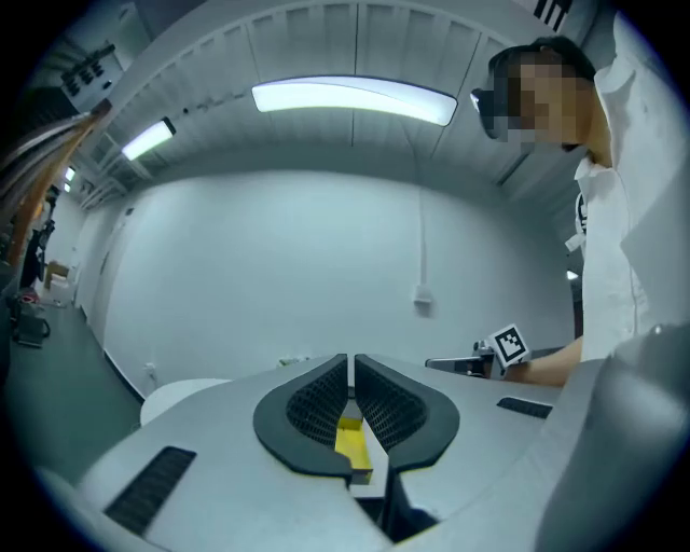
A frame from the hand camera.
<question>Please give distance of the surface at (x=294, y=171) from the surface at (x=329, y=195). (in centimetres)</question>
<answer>roughly 39.3 cm</answer>
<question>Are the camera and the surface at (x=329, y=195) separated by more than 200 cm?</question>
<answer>no</answer>
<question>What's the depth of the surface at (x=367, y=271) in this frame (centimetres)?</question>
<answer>Maybe 89.2 cm.</answer>
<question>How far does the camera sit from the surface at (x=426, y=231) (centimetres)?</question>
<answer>Roughly 98.2 cm.</answer>
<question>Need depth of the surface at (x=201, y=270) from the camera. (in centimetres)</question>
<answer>The surface at (x=201, y=270) sits about 86.3 cm away.</answer>
